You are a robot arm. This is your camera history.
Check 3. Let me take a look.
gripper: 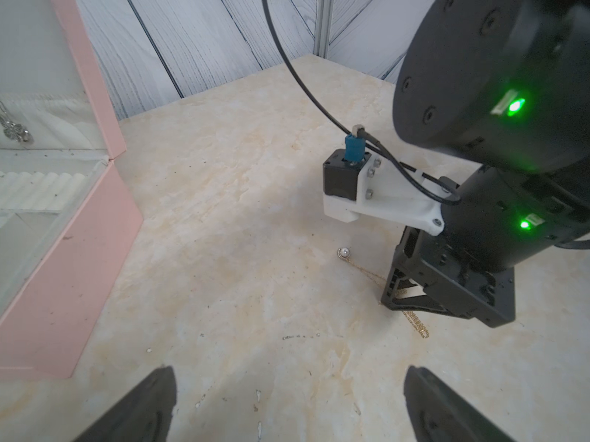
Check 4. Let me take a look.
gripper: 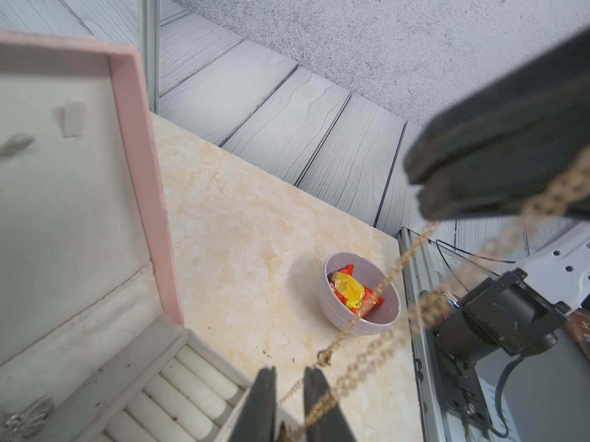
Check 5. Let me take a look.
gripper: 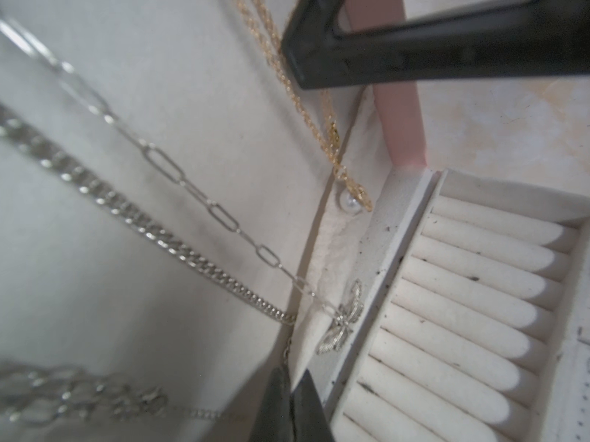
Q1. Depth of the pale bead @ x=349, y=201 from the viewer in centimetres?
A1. 11.9 cm

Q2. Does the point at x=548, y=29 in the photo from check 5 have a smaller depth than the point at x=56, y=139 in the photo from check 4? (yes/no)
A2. yes

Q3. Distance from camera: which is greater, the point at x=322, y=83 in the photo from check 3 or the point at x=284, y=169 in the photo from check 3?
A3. the point at x=322, y=83 in the photo from check 3

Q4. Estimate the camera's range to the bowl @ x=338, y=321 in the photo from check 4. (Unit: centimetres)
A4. 30.2 cm

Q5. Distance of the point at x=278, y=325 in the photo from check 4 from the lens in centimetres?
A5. 30.5 cm

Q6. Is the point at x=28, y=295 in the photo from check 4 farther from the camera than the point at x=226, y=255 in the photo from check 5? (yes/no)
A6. yes

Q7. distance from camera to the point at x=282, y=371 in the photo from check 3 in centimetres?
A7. 20.0 cm

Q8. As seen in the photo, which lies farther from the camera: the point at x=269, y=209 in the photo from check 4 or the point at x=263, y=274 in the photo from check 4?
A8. the point at x=269, y=209 in the photo from check 4

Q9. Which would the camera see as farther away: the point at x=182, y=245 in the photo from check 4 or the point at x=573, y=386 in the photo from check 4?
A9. the point at x=573, y=386 in the photo from check 4

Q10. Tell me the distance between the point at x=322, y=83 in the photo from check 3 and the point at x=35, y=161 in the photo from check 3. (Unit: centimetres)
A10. 51.4 cm

